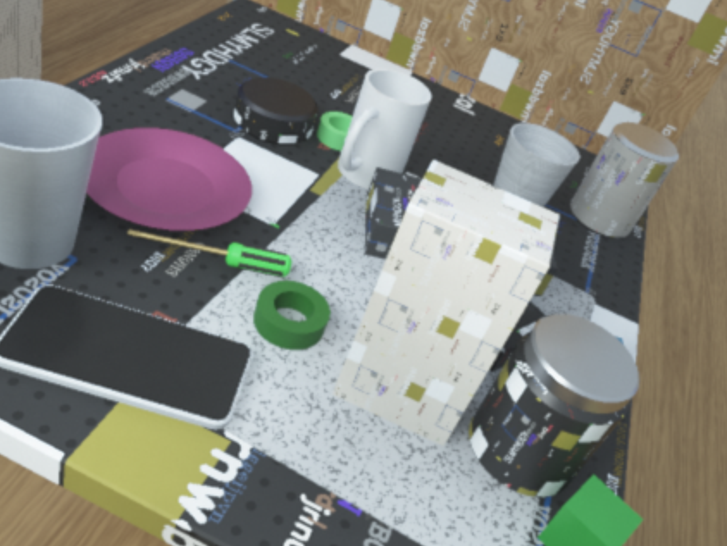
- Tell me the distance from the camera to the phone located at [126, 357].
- Approximately 50.0 centimeters
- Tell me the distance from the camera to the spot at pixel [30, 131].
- Approximately 54.4 centimeters
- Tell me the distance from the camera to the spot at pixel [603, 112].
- Approximately 98.8 centimeters
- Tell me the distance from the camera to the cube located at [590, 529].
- Approximately 46.4 centimeters
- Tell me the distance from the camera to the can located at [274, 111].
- Approximately 74.9 centimeters
